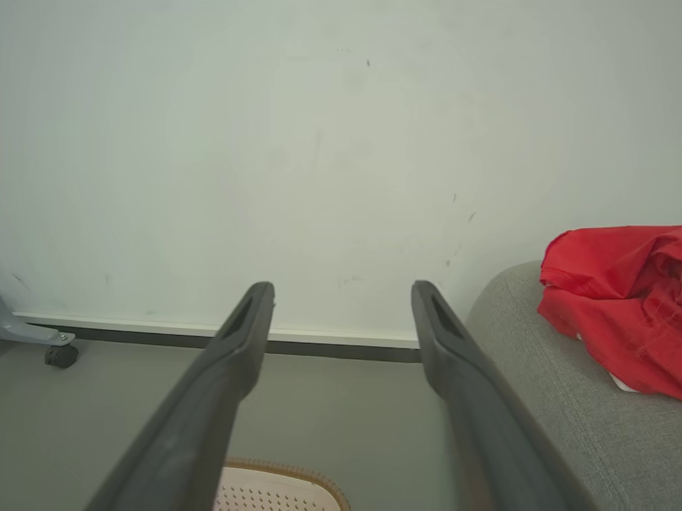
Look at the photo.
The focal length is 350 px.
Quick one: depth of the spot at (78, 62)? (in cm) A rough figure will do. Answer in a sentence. From the lens, the spot at (78, 62) is about 63 cm away.
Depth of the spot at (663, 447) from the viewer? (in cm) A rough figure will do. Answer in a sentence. The spot at (663, 447) lies at roughly 22 cm from the camera.
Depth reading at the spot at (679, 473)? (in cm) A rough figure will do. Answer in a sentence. The z-distance from the camera to the spot at (679, 473) is 20 cm.
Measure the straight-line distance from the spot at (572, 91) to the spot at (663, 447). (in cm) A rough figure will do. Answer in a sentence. The spot at (572, 91) and the spot at (663, 447) sit about 50 cm from each other.
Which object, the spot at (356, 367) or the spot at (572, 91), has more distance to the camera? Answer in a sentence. For the spot at (356, 367) versus the spot at (572, 91), the deeper object is the spot at (356, 367).
